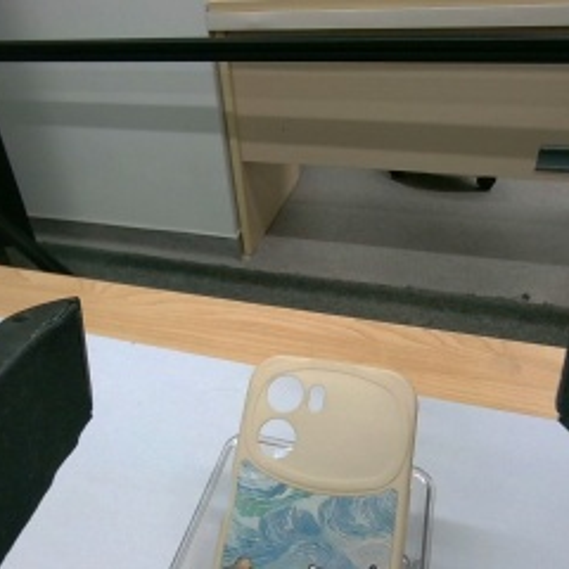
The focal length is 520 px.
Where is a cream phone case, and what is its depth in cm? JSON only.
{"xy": [318, 503], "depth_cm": 22.6}
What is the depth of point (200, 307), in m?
0.497
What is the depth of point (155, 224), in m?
1.718
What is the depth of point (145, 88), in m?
1.432
